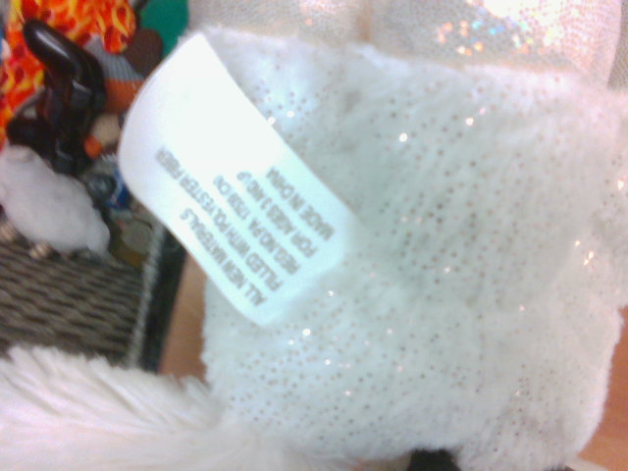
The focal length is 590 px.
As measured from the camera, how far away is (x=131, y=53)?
562mm

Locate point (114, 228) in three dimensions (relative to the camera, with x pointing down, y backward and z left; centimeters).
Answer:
(-0.2, -60.2, 20.2)

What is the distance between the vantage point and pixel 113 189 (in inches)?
23.01

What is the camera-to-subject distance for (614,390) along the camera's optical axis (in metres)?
0.275

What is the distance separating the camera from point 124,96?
0.561 m

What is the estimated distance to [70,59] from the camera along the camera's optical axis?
1.756ft

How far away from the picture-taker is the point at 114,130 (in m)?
0.577

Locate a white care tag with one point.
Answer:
(231, 186)

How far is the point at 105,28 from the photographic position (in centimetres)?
56.1

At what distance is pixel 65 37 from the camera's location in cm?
54.1
